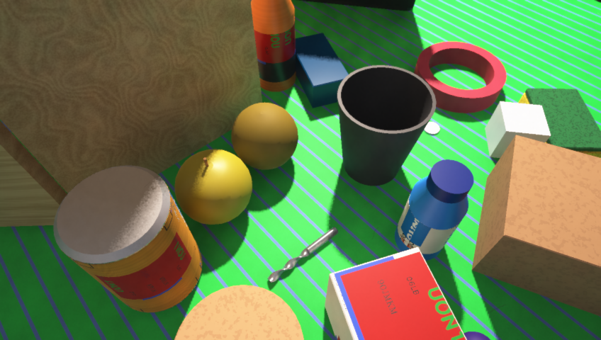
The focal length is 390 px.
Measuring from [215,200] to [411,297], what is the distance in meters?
0.169

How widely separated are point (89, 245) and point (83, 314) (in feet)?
0.399

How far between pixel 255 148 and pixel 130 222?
141mm

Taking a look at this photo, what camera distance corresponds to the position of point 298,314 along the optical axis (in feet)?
1.045

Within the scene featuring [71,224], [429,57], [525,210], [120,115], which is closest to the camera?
[71,224]

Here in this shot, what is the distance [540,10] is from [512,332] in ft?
1.603

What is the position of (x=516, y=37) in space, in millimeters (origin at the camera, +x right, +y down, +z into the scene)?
(299, -184, 537)

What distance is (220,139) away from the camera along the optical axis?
16.94 inches

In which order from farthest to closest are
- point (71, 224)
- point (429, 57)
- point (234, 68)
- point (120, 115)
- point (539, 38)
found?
point (539, 38)
point (429, 57)
point (234, 68)
point (120, 115)
point (71, 224)

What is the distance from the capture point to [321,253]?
1.148 feet

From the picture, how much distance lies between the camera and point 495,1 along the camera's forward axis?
590mm

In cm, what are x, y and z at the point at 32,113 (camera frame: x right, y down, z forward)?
(-19.1, -4.0, 27.7)

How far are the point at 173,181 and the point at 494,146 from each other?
33.5cm

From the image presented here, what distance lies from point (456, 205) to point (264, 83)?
0.278 m

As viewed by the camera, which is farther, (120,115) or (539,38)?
(539,38)

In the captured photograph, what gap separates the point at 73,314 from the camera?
31.9 cm

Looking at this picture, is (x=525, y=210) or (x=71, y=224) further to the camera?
(x=525, y=210)

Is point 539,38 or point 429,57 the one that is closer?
point 429,57

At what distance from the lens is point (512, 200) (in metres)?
0.302

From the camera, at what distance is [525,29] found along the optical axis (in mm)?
547

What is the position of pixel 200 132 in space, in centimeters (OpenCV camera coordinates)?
(-10.5, -3.9, 40.7)

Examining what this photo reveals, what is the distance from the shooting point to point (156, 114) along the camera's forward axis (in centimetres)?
35.3

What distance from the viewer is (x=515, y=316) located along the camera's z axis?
1.038 feet
